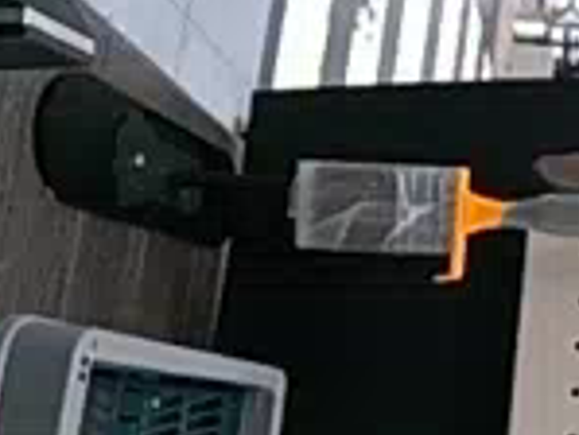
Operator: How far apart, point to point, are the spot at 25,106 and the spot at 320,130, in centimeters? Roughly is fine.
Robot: 27
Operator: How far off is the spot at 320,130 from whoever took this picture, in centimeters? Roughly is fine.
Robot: 73
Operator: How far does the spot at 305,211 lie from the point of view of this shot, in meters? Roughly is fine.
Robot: 0.48
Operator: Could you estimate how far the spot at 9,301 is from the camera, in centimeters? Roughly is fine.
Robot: 51
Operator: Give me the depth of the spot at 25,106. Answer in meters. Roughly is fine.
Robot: 0.52
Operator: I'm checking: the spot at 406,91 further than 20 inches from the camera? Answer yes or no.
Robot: yes
